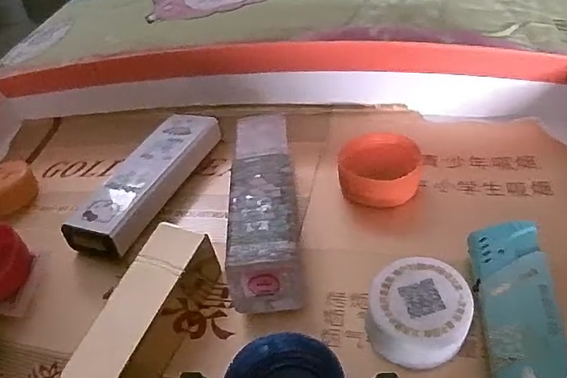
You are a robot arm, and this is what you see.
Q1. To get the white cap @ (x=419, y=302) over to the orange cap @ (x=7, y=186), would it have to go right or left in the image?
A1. Left

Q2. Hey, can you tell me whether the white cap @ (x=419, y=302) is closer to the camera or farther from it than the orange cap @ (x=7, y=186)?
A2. Closer

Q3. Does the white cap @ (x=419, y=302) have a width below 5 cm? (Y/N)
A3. Y

